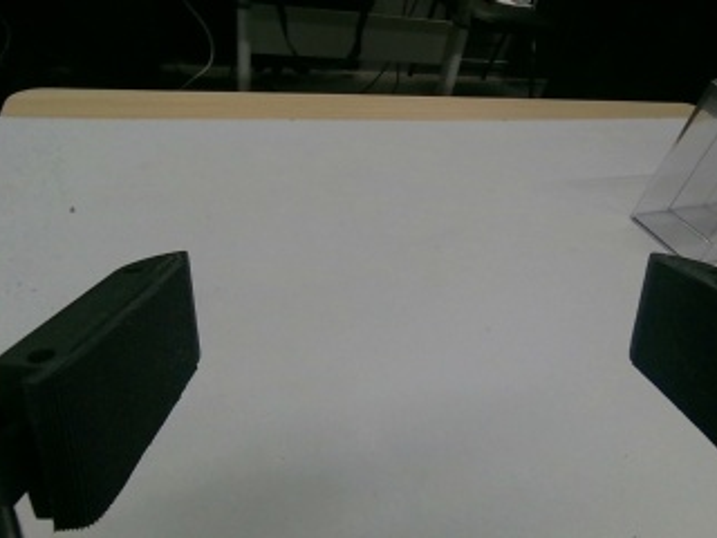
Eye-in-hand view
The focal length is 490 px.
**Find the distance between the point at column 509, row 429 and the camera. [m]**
0.201 m

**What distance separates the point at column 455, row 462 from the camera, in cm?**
18.7 cm

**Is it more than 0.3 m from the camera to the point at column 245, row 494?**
no

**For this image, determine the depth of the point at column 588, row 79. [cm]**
130.6 cm

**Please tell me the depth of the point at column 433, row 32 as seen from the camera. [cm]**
165.1 cm

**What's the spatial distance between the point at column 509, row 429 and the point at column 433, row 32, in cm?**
170.6 cm

